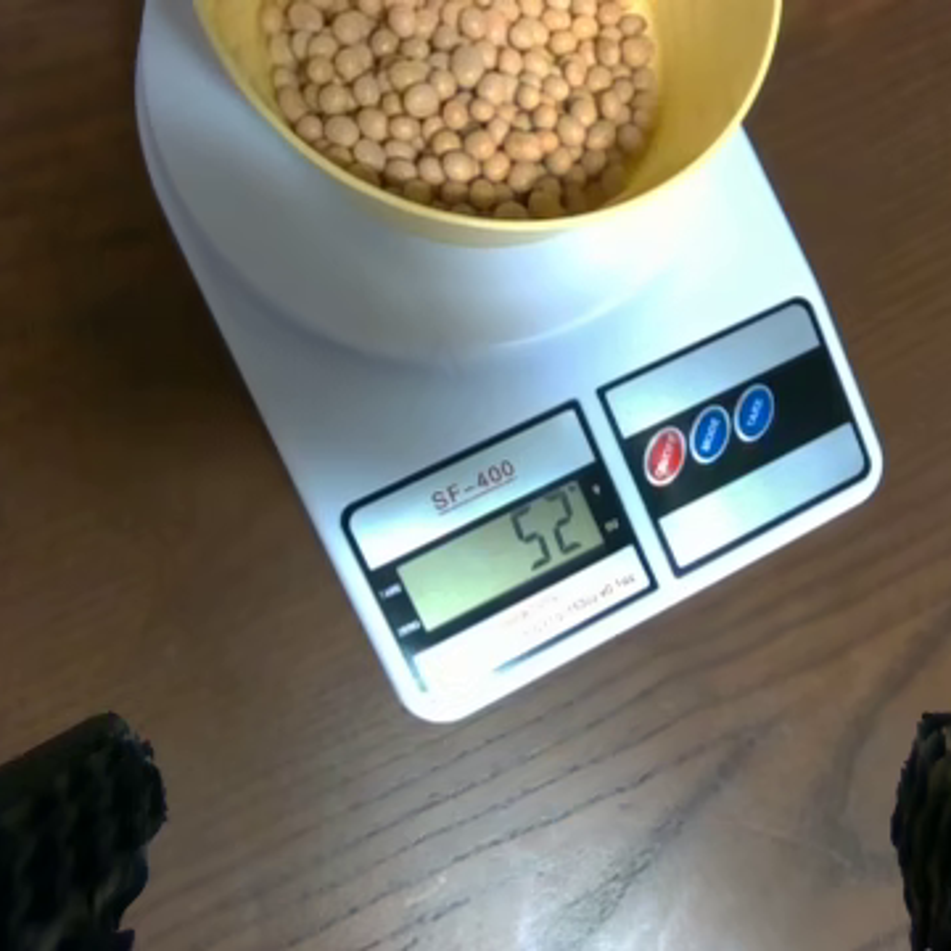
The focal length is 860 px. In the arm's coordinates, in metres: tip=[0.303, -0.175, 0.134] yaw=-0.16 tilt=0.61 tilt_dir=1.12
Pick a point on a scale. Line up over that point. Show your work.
Scale: pixel (558, 503)
Going straight down, the gripper lands at: (436, 671)
Gap right in the image ≈ 0.032 m
Gap up in the image ≈ 0.043 m
Image right, in the arm's axes = (cos(yaw), sin(yaw)) = (cos(-0.16), sin(-0.16)) = (0.987, -0.159)
Image up, in the arm's axes = (-sin(yaw), cos(yaw)) = (0.159, 0.987)
Move = gap right * image right + gap up * image up = 0.032 * (0.987, -0.159) + 0.043 * (0.159, 0.987) = (0.038, 0.037) m
New position = tip + move = (0.303, -0.175) + (0.038, 0.037) = (0.341, -0.138) m
Length of the move = sqrt(0.038^2 + 0.037^2) = 0.053 m
Lined up to begin with (within 0.02 m)? 0.053 >= 0.02, so no
